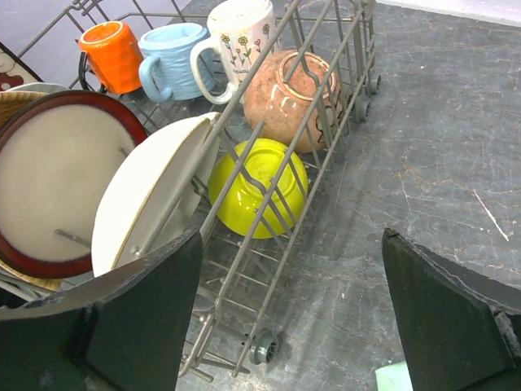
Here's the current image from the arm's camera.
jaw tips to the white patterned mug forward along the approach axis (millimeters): 344
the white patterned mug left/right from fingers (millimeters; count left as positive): 61
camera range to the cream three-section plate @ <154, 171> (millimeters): 244
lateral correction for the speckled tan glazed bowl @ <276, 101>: left
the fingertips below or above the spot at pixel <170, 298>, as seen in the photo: above
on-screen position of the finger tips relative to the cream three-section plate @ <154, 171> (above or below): below
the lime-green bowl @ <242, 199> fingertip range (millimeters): 210
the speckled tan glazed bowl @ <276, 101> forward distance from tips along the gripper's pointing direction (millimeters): 244
